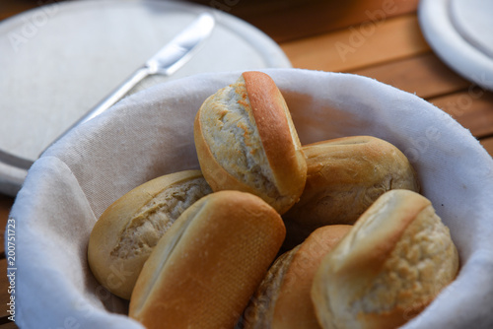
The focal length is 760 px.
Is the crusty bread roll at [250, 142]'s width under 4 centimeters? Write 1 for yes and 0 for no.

0

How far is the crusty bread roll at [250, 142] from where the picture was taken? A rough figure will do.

Around 44 centimeters.

